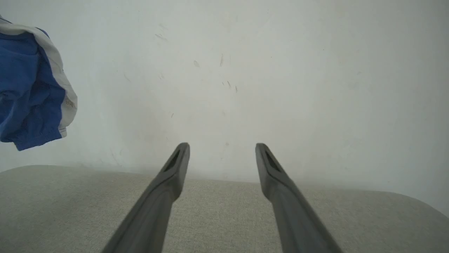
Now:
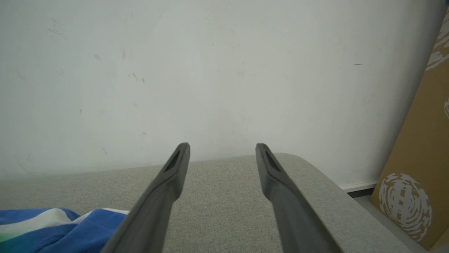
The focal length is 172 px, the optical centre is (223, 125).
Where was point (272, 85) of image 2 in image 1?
[397, 104]
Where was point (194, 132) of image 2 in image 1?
[280, 150]
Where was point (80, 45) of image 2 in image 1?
[182, 50]
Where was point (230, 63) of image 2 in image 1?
[344, 72]
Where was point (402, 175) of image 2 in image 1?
out of view
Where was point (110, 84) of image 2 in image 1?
[203, 90]
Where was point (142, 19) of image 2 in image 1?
[247, 22]
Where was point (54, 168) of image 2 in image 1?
[139, 165]
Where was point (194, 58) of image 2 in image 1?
[298, 66]
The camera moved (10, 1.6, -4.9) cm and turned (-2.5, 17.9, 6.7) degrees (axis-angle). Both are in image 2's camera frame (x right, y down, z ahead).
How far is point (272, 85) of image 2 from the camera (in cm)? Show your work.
In image 1: (397, 104)
Lens distortion: too large to triangulate
Estimated depth ≈ 51.2 cm
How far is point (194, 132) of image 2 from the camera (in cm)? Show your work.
In image 1: (280, 150)
Lens distortion: small
Corrected for the turn = (280, 150) rotated by (2.5, -17.9, -6.7) degrees = (226, 138)
Parallax in x = 226 - 194 = 32 px
Pixels from centre = 226 - 223 = 3 px
Depth = (focal length × move right - pixels from centre × move ahead) / parallax = (172 × 10 - 3 × (-4.9)) / 32 = (1720 - (-14.7)) / 32 = 1734.7 / 32 = 54.2 cm
